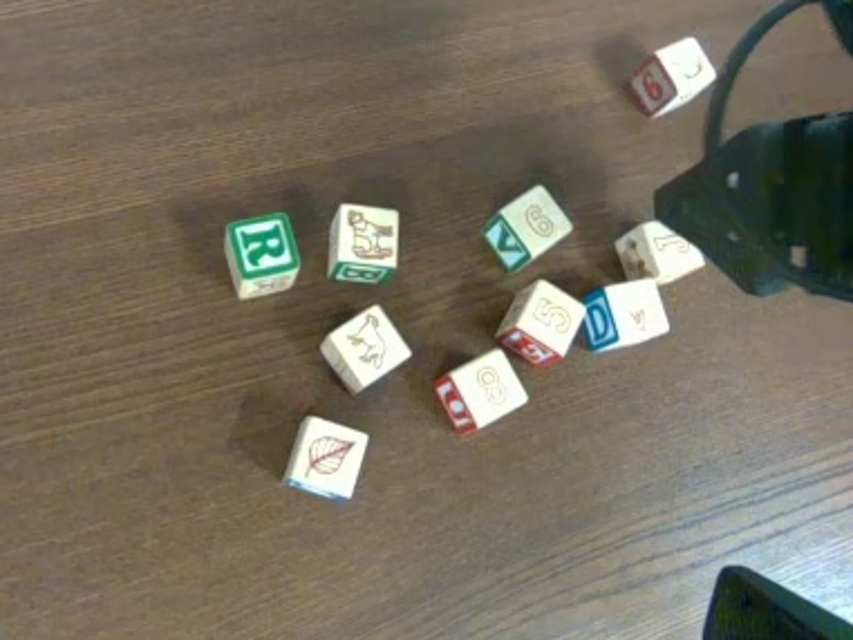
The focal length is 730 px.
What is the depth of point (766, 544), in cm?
40.1
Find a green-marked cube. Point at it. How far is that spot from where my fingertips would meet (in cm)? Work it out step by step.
Where the fingertips would meet: at (348, 612), depth: about 9.5 cm
Green-marked cube: at (260, 251), depth: about 34.7 cm
Forward = object depth - fingertip depth = 34.7 - 9.5 = 25.2 cm
Right of the fingertips: about -4.4 cm
Down from the fingertips: about -8.3 cm
Distance = sqrt(forward^2 + right^2 + down^2) = sqrt(25.2^2 + (-4.4)^2 + (-8.3)^2) = 26.9 cm
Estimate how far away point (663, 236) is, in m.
0.394
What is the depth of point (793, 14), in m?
0.493
